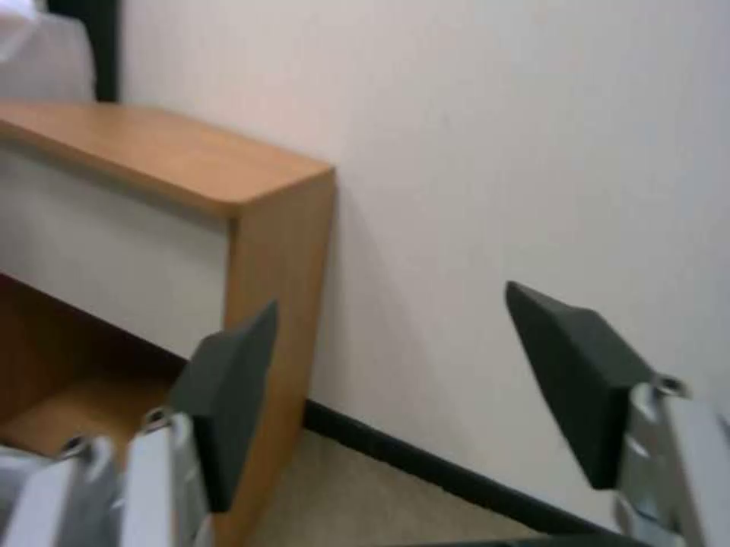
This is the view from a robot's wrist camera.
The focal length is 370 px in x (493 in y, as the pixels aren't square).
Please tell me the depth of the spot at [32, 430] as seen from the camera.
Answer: 584 millimeters.
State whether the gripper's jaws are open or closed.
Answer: Open
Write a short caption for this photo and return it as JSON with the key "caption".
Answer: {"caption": "A robot gripper's view of wooden furniture beside a pale wall"}
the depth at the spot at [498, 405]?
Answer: 709 millimeters.
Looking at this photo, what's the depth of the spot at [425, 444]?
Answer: 767 millimeters.
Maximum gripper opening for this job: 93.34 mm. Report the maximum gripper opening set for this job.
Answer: The maximum gripper opening is set to 93.34 mm.
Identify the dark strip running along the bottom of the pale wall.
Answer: It is a baseboard.
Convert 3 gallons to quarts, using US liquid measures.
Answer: 3 US gallons equals 12 quarts.
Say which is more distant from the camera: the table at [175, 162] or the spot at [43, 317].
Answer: The spot at [43, 317].
